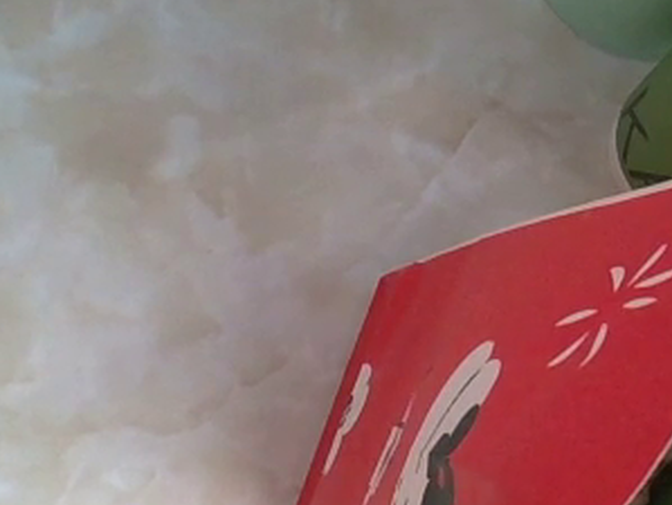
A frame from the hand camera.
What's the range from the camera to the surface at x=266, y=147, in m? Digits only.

0.355

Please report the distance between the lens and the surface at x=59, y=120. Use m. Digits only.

0.346

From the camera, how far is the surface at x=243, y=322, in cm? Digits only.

33.9

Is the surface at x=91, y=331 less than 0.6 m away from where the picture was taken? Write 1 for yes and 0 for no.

1

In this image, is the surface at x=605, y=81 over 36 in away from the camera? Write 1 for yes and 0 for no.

0

